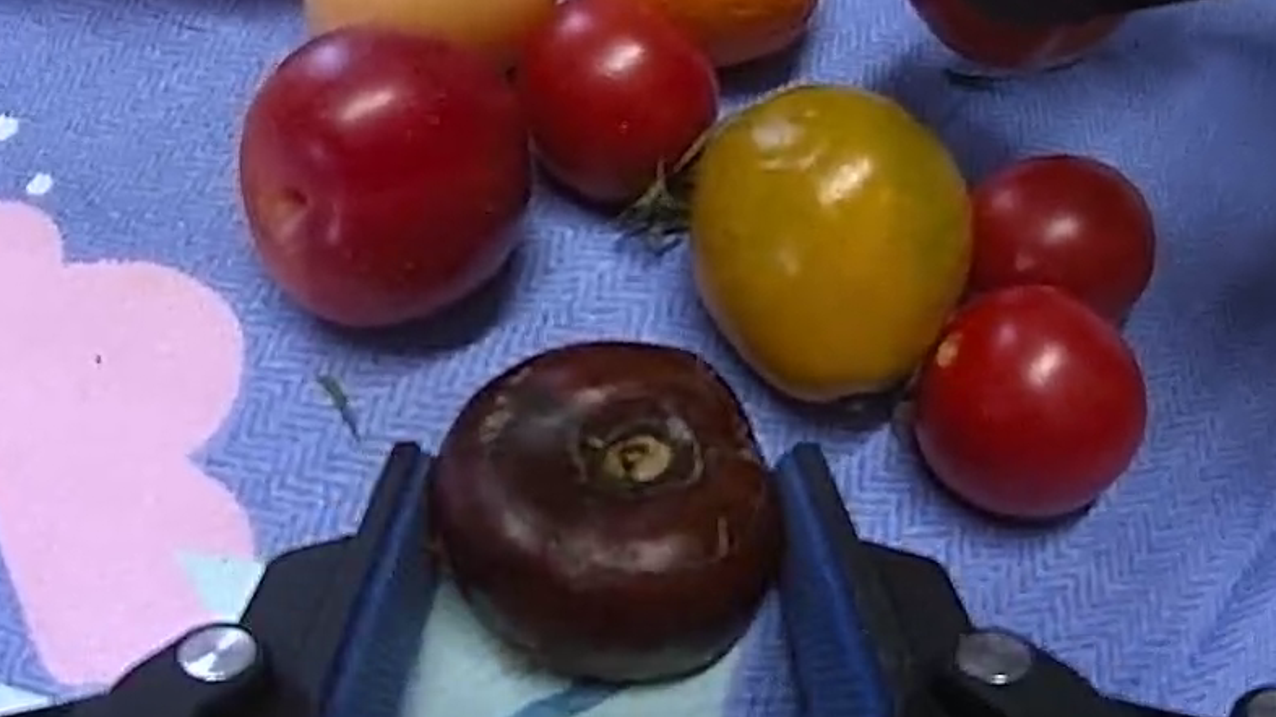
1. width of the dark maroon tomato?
Approx. 37 mm
